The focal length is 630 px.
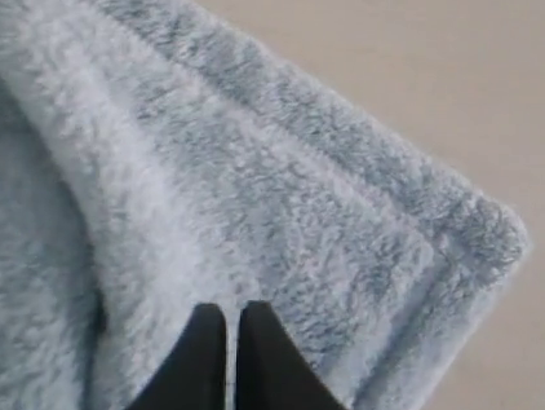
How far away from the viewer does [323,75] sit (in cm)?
18.2

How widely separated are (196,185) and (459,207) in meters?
0.074

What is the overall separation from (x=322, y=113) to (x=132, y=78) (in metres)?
0.054

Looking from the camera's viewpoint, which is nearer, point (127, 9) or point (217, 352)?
point (217, 352)

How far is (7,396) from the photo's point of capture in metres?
0.159

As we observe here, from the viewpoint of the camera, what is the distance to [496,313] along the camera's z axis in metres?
0.184

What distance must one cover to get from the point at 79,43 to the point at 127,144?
0.103ft

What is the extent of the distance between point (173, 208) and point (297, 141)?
40mm

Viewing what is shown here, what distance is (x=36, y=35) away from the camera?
0.164 meters

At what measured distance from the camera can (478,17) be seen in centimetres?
19.1

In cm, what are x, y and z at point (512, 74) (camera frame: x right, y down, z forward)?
(7.0, -3.8, 19.1)

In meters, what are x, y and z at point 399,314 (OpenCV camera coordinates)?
(0.035, 0.030, 0.180)

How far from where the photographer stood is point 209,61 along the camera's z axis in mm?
176

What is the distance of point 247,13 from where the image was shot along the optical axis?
181 millimetres

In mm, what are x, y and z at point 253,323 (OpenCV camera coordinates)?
(-3, 20, 106)

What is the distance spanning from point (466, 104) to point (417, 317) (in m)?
0.063

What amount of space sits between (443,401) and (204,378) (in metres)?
0.112

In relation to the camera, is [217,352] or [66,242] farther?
[66,242]

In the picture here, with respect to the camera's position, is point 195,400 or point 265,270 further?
point 265,270

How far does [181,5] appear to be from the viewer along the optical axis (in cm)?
17.7

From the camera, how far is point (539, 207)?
7.39 inches
